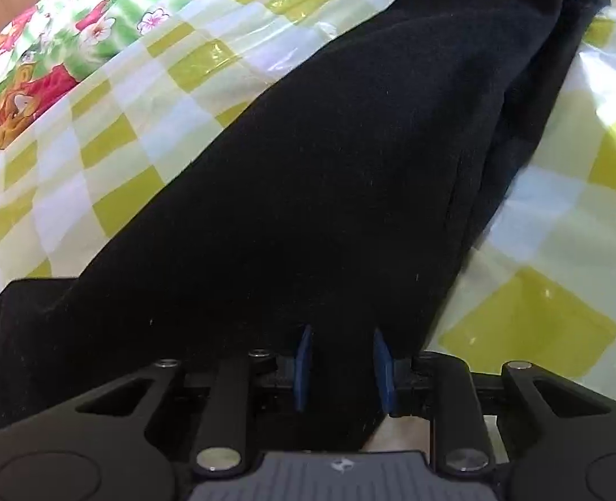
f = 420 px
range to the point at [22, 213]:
0.30 meters
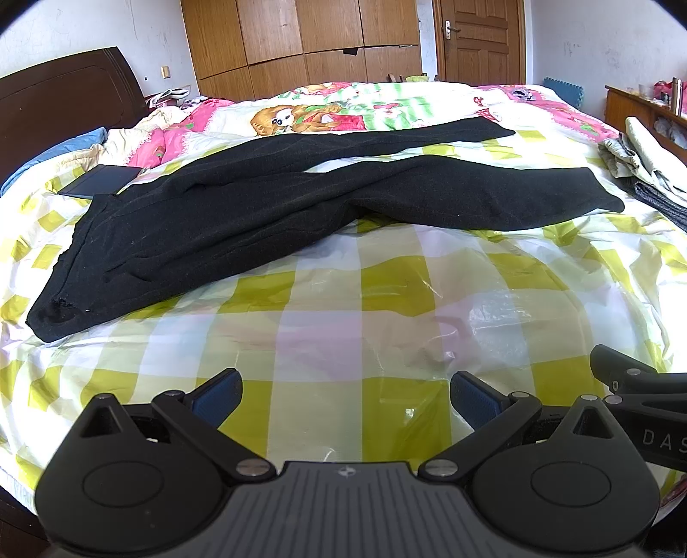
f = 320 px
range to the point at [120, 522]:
0.04 meters
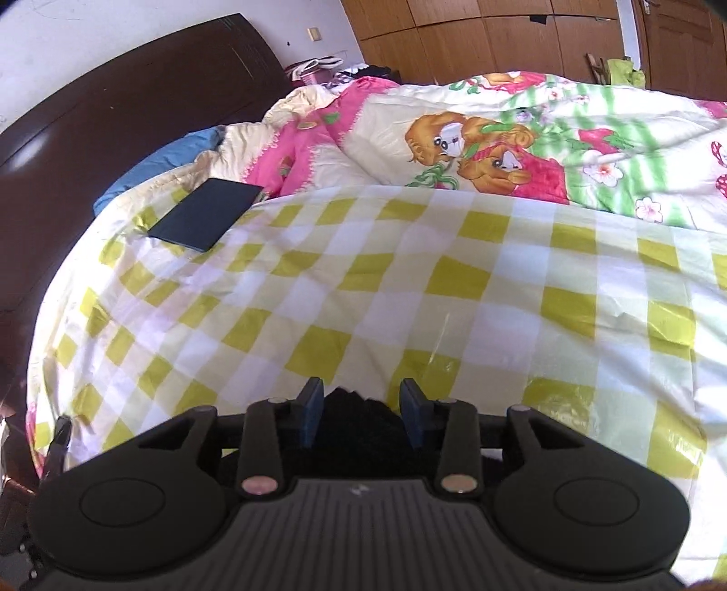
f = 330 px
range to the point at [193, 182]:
0.70 meters
